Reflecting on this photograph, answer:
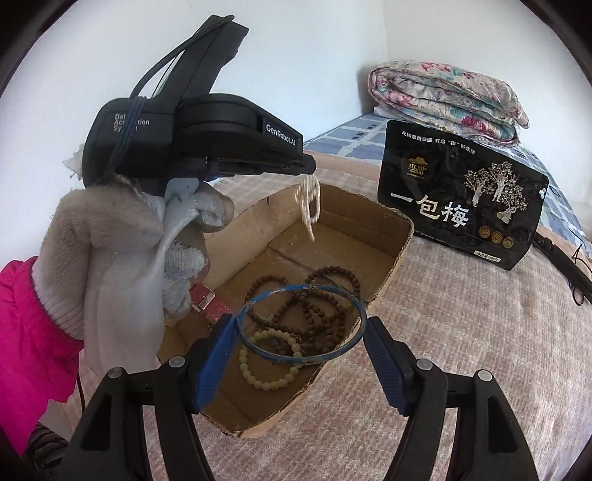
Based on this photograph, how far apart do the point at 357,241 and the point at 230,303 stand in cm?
17.7

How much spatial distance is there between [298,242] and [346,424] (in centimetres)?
22.2

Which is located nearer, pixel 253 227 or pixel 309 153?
pixel 253 227

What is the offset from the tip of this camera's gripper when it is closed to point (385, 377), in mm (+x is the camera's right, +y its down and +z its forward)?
(34, 12, -52)

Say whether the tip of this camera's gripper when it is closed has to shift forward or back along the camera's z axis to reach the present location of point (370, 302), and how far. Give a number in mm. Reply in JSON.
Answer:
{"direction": "forward", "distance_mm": 34}

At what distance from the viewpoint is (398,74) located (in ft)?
2.110

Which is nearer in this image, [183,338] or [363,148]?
[183,338]

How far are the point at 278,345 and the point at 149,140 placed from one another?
0.190 metres

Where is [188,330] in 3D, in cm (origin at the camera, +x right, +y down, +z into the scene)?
(-12.3, 8.2, 22.6)

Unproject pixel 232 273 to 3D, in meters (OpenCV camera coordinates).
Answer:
(-0.081, 0.021, 0.275)

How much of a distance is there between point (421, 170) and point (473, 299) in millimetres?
170

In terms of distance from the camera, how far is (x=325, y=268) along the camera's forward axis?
25.8cm

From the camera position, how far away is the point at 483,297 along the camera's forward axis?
0.207 metres

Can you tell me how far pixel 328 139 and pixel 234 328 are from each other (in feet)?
2.244

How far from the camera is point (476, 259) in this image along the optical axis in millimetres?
249

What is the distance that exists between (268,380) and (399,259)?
0.160 m

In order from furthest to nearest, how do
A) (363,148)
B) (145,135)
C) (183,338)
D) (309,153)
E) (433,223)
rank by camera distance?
(363,148) → (309,153) → (433,223) → (183,338) → (145,135)

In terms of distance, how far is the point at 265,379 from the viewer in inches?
7.27

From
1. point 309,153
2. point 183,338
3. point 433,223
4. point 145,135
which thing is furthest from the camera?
point 309,153

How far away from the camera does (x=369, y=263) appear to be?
26.1 centimetres

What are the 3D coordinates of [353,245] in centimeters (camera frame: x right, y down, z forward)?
(7.1, -1.5, 28.4)

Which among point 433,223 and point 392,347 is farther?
point 433,223

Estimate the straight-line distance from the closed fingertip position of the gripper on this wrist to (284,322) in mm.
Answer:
100

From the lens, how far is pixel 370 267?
0.845 feet

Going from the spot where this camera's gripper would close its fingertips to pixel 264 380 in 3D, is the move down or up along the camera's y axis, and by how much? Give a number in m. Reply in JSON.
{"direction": "down", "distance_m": 0.075}

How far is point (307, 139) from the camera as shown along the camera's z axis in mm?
673

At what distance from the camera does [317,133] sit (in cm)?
69.6
